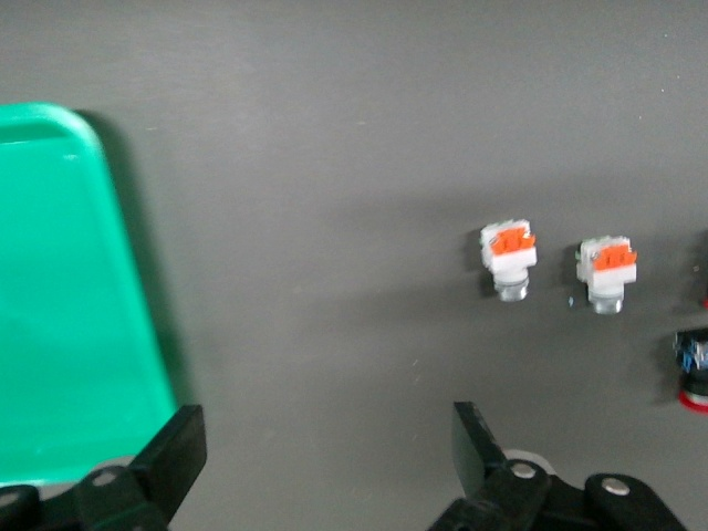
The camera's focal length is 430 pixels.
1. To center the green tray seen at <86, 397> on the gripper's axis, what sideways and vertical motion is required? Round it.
Move 25 cm to the left and 8 cm down.
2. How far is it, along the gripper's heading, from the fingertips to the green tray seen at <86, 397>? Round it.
About 24 cm.
